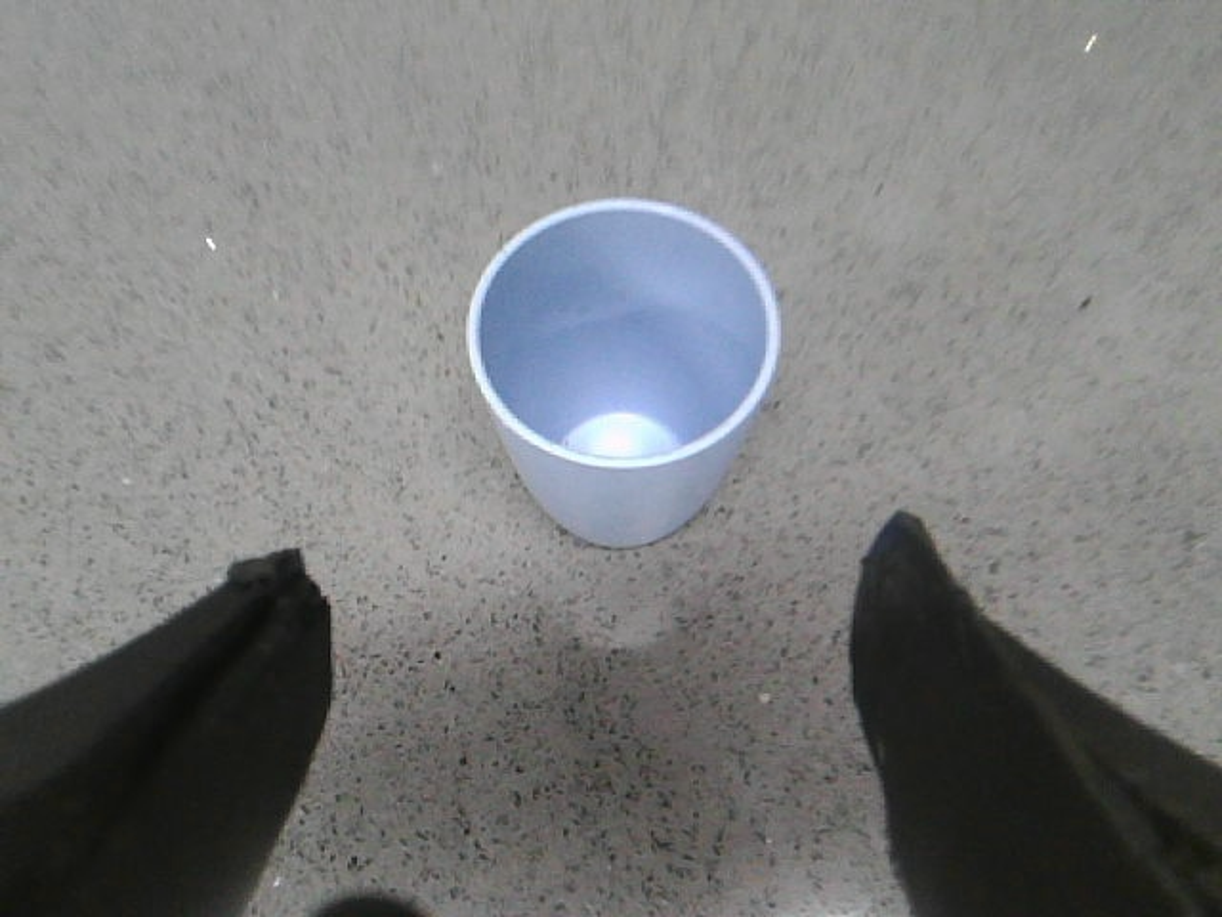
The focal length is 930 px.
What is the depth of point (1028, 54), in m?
0.417
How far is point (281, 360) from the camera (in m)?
0.351
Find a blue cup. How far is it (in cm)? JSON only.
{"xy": [625, 325], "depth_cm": 29.6}
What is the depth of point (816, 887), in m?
0.273
